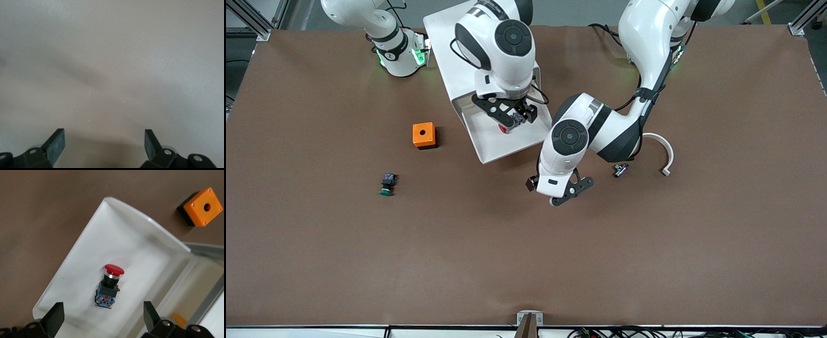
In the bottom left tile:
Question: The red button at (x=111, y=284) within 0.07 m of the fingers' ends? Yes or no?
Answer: No.

